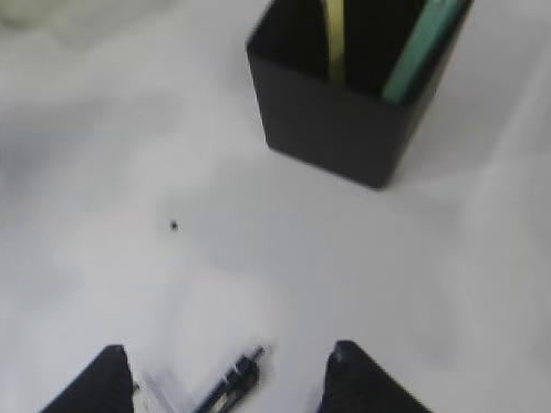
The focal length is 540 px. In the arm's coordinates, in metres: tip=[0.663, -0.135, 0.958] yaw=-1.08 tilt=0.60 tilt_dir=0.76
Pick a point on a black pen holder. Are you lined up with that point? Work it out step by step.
Black pen holder: at (338, 111)
Going straight down, the gripper lands at: (276, 341)
Gap right in the picture ≈ 0.033 m
Gap up in the picture ≈ 0.097 m
Picture right, in the arm's axes = (cos(yaw), sin(yaw)) = (cos(-1.08), sin(-1.08)) = (0.471, -0.882)
Picture up, in the arm's axes = (-sin(yaw), cos(yaw)) = (0.882, 0.471)
Move = gap right × picture right + gap up × picture up = 0.033 × (0.471, -0.882) + 0.097 × (0.882, 0.471) = (0.101, 0.017) m
New position = tip + move = (0.663, -0.135) + (0.101, 0.017) = (0.764, -0.118) m
Distance to move = √(0.101² + 0.017²) = 0.102 m
Lined up (within 0.02 m)? 0.102 ≥ 0.02, so no
